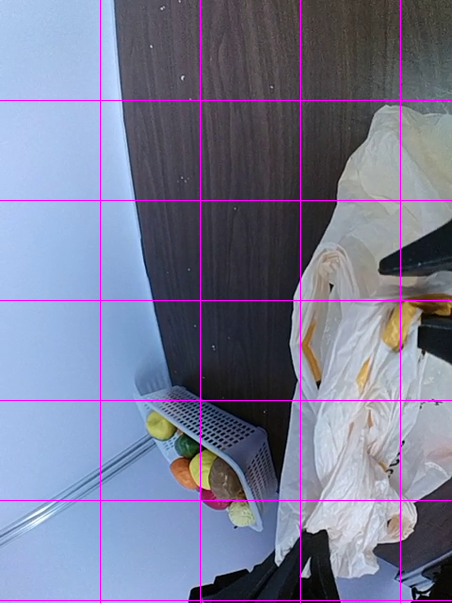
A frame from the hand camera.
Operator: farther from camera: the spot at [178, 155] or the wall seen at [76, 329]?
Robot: the wall seen at [76, 329]
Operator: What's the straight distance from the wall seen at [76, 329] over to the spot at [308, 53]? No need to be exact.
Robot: 22 inches
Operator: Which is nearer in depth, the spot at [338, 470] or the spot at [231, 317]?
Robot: the spot at [338, 470]
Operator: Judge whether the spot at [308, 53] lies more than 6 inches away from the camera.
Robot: yes
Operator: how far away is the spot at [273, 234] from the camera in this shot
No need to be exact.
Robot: 14 inches
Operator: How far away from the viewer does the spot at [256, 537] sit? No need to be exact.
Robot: 23 inches
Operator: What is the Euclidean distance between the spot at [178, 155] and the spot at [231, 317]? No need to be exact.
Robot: 10 inches
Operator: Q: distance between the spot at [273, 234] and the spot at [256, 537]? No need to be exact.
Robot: 26 inches
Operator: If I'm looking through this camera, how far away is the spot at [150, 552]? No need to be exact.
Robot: 22 inches
